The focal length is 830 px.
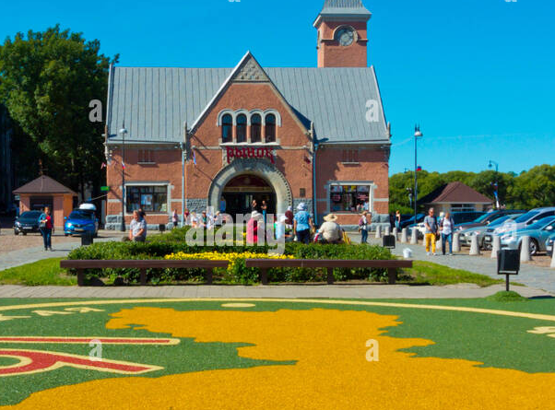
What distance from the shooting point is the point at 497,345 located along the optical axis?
11061 mm

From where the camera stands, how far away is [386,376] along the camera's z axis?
894cm

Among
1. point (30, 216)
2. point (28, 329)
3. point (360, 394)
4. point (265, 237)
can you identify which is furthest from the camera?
point (30, 216)

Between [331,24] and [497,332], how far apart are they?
61107 millimetres

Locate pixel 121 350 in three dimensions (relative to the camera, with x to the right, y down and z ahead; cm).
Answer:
(-199, 185, 1039)

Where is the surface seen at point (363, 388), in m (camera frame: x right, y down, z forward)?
(0.87, 1.85, 8.30)

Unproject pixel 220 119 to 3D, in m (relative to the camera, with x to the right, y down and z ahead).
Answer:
(-3.96, -5.90, 58.10)

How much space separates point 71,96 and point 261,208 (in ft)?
80.4

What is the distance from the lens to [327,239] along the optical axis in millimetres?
22459

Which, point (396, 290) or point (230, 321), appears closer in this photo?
point (230, 321)

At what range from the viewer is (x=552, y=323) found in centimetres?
1337

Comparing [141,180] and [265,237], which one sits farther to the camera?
[141,180]

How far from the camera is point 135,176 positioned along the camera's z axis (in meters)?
58.2

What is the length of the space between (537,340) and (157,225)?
4785cm

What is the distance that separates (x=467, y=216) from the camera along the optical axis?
2031 inches

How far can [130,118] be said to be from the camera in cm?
5923

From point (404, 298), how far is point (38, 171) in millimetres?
66816

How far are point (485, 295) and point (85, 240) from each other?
16770mm

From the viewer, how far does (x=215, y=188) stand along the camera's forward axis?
190 ft

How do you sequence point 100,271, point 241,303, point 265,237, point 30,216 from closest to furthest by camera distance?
1. point 241,303
2. point 100,271
3. point 265,237
4. point 30,216

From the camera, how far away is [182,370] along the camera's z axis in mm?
9054

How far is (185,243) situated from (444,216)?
1703 cm
